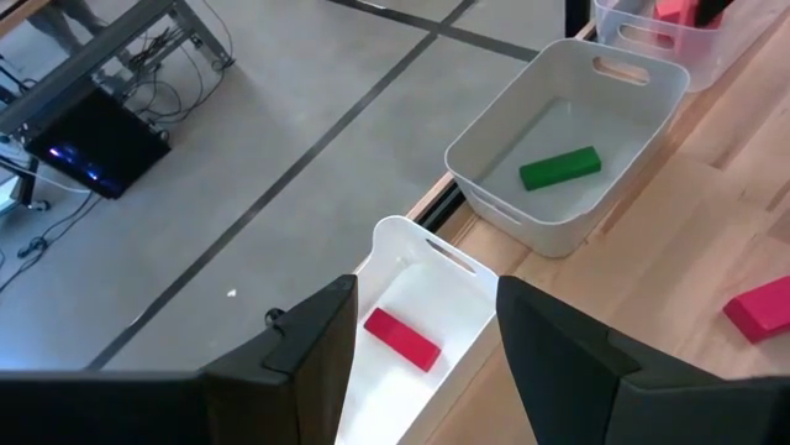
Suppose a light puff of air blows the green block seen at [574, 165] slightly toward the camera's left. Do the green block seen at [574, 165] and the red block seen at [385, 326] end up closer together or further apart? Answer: closer together
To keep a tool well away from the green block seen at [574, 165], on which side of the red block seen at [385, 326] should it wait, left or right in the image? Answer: left
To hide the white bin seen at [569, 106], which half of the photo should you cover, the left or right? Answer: right
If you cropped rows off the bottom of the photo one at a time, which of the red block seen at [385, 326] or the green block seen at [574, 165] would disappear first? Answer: the red block
